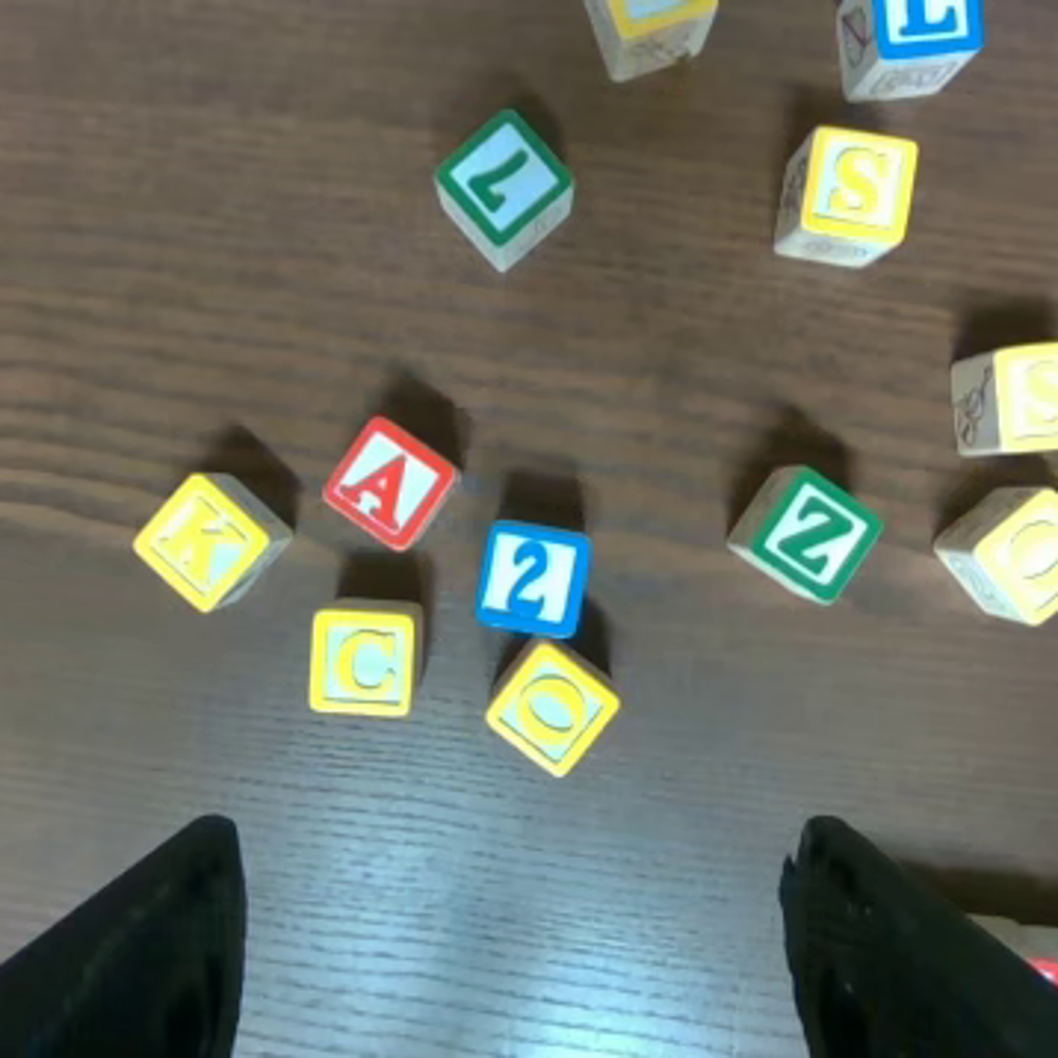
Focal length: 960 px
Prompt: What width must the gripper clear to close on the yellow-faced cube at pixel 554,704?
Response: ~3.2 cm.

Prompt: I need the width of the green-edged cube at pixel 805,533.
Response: ~3.5 cm.

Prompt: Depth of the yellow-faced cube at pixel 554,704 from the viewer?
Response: ~27.9 cm.

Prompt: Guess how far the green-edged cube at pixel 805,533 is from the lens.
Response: ~27.6 cm.

